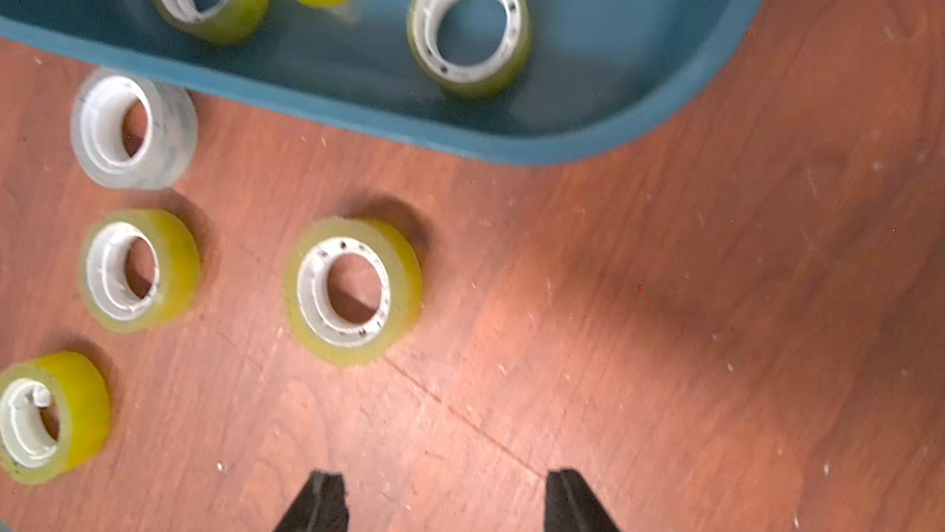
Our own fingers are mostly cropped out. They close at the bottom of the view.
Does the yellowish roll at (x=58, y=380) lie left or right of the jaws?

left

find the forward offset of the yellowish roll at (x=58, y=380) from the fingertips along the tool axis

9.7 cm

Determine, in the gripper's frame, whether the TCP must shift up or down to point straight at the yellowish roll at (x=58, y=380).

down

